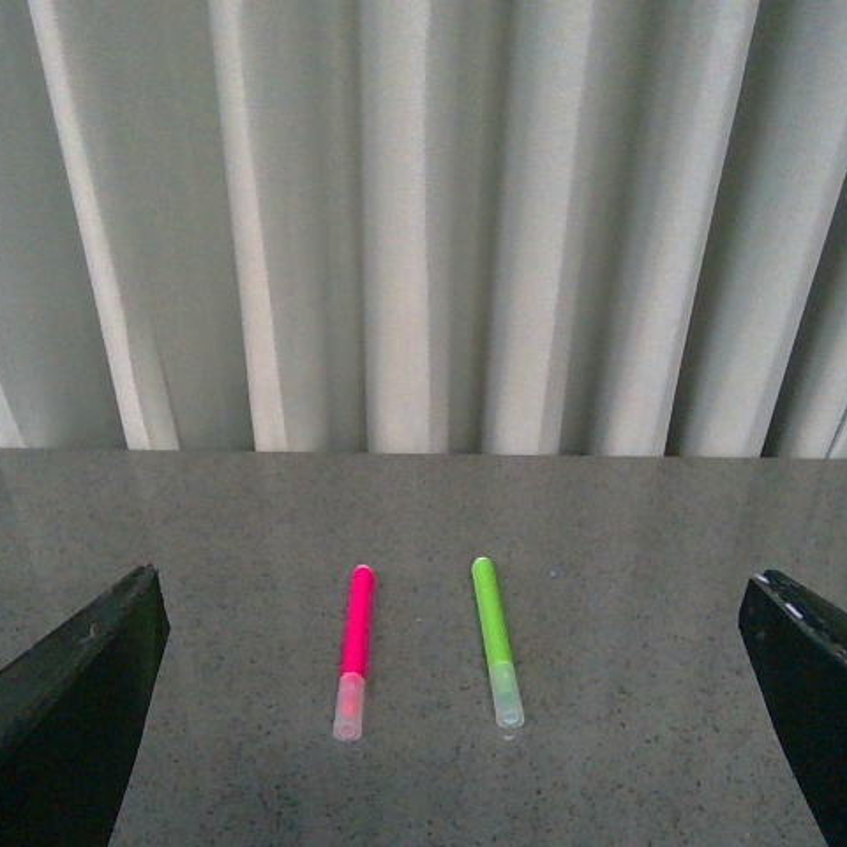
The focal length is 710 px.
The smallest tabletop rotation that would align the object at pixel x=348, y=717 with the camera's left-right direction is 89°.
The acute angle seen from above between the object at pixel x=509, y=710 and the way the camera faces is 4°.
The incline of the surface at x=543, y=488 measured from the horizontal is 0°.
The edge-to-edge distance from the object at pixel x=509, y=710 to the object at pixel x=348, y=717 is 7 cm.
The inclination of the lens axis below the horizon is 28°.
